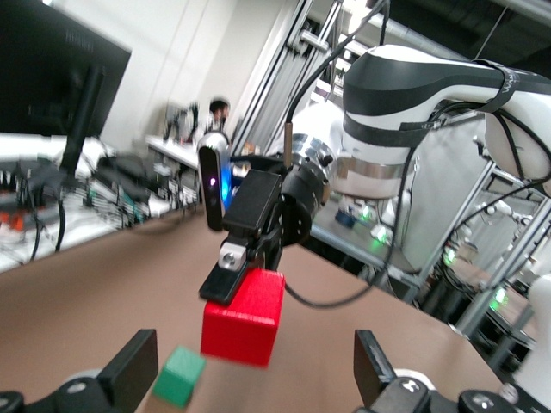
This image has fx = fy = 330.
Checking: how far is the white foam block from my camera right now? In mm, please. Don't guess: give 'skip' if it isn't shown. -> skip
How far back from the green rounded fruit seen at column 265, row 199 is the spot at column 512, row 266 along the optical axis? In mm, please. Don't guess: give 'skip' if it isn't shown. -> skip
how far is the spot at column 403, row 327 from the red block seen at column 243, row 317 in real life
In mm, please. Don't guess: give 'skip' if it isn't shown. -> 1002mm
